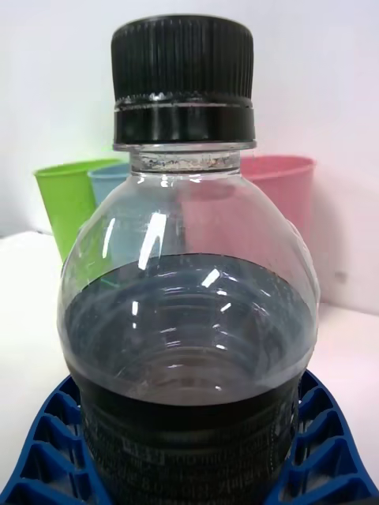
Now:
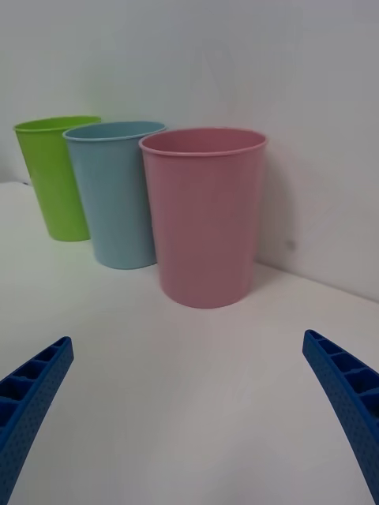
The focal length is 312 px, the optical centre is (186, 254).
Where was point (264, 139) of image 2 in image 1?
[311, 162]
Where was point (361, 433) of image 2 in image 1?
on the gripper
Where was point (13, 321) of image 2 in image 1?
[35, 382]
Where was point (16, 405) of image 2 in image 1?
on the gripper
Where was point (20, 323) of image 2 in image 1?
[44, 384]
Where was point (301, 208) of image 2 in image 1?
[350, 235]
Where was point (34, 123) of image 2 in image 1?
[52, 168]
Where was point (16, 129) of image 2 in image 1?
[36, 173]
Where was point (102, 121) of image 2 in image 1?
[121, 162]
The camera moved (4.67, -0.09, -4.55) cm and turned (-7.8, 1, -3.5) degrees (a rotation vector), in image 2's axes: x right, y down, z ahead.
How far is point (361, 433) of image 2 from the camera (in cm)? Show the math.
Same point in image 1: it moves with the camera, so can't triangulate
Depth by eye: about 8.9 cm
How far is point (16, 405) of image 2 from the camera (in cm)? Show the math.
Same point in image 1: it moves with the camera, so can't triangulate
Depth by eye: about 9.5 cm
